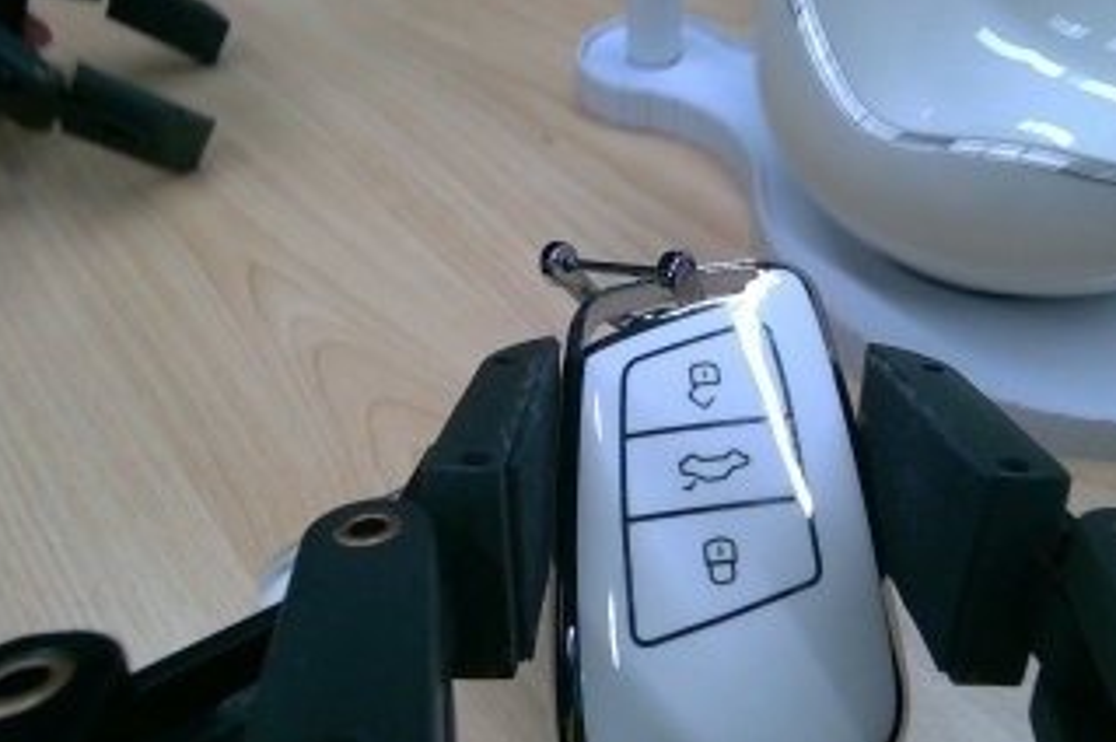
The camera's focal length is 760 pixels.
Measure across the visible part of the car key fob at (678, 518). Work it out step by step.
Actual size ~ 3.7 cm
Endpoints: (562, 522), (863, 512)
Size in pixels = sqrt((863 - 562)**2 + (522 - 512)**2) = 301 px
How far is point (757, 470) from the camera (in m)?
0.095
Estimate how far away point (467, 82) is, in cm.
30.1
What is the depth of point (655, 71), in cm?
27.2
